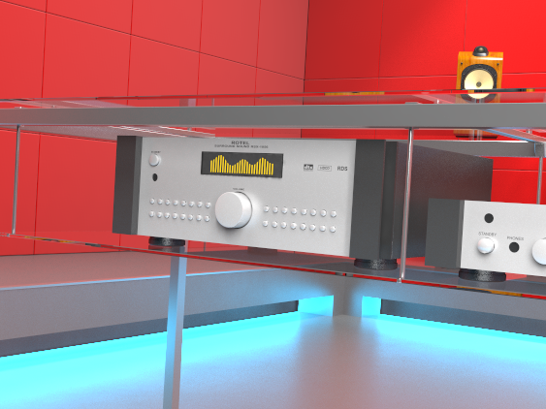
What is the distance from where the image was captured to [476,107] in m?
0.91

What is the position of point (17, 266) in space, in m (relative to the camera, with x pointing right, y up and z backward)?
(-0.91, -0.22, -3.07)

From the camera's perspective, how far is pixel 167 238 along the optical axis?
1.26 meters

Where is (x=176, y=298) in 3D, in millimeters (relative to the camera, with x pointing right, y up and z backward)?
(-206, -201, -1821)

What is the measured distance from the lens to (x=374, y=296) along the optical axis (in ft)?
13.2

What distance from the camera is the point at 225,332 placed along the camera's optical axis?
3.39 meters

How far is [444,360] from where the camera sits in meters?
3.08

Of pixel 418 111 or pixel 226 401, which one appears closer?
pixel 418 111

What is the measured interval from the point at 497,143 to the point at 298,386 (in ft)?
4.27

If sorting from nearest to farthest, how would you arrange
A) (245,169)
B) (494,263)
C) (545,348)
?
(494,263) → (245,169) → (545,348)

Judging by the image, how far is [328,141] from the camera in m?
1.06

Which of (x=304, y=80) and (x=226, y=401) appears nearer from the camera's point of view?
(x=226, y=401)

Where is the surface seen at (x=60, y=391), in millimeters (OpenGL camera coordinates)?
(-572, -503, -2308)

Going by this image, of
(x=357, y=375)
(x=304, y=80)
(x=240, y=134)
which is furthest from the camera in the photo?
(x=304, y=80)

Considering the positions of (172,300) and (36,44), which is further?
(36,44)

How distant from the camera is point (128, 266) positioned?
331 centimetres

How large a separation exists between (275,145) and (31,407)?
132 cm

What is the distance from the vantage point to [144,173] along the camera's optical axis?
1.23 meters

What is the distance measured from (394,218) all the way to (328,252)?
9 cm

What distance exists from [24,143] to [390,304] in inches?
73.9

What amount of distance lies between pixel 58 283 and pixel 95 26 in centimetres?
154

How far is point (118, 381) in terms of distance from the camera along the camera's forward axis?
8.07ft

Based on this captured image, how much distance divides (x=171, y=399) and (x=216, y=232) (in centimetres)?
78
